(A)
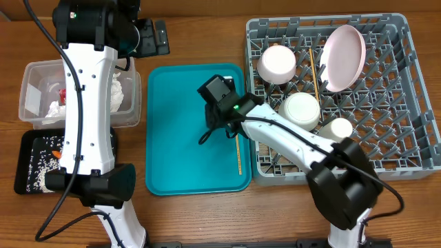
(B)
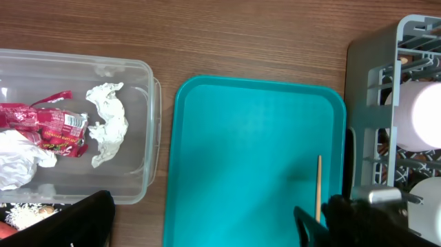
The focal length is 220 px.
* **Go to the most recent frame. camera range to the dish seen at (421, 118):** 32.6 centimetres
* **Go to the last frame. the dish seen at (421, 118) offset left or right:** Right by 29.4 centimetres
